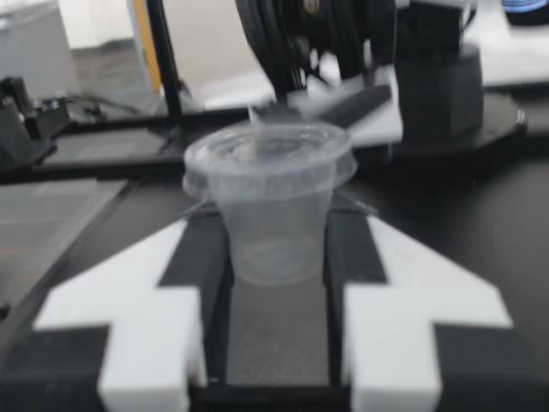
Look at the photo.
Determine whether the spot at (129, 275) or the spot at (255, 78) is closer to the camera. spot at (129, 275)
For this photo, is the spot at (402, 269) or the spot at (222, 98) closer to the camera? spot at (402, 269)
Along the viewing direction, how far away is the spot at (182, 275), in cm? 7.8
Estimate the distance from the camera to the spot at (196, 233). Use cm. 9.2
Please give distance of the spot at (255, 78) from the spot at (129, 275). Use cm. 76.9
